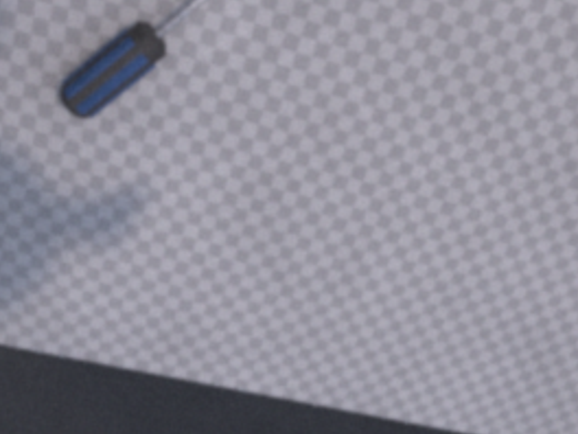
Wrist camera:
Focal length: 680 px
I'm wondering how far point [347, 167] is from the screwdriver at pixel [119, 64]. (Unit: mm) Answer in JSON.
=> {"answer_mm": 135}
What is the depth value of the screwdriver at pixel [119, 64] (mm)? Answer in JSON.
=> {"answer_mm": 322}
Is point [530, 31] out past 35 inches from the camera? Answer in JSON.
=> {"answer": false}
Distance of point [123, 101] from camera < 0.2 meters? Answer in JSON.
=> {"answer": false}
